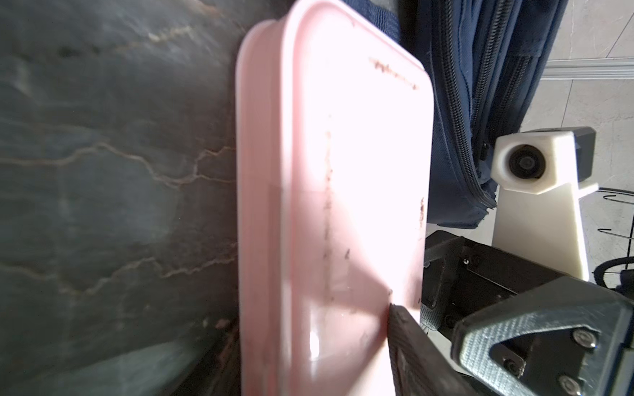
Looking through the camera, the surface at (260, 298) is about 7.1 cm away.
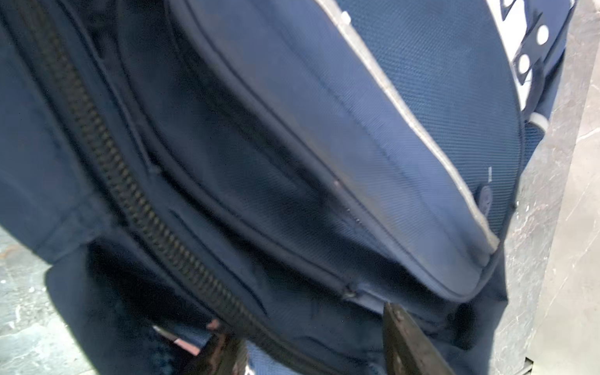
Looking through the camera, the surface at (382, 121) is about 10.7 cm away.
